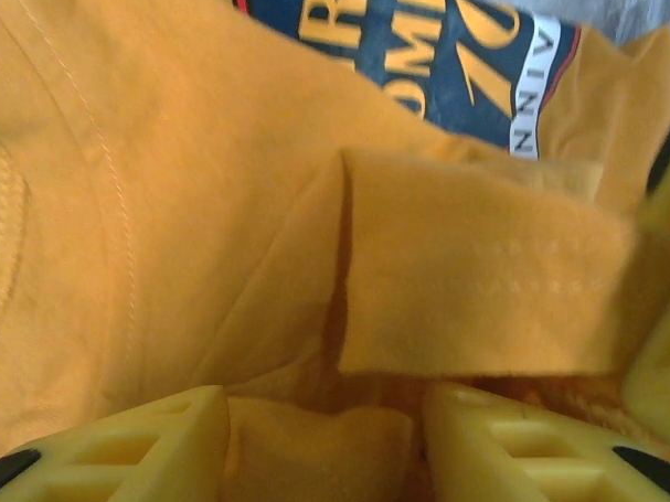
Which vertical edge of the frame is the closest one to the cloth at <205, 206>, right or left?

left

If the image were mistakenly rotated 180 degrees, which side of centre would the cloth at <205, 206> land on, left or right?

right

